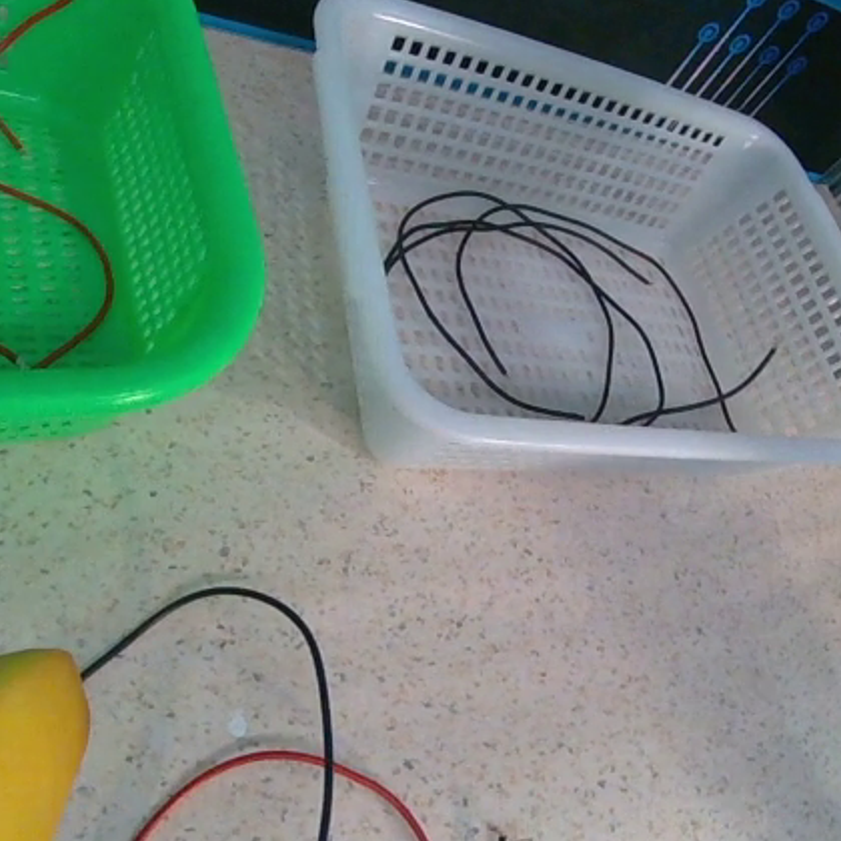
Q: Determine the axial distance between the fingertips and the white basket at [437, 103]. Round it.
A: 0.42m in the pointing direction.
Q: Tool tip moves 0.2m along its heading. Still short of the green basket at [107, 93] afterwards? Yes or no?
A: yes
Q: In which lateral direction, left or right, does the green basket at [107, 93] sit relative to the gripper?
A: Left, that's it.
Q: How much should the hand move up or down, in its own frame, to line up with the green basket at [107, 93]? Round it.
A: The gripper should go 0.04m up.
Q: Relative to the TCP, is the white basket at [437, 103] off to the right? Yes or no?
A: no
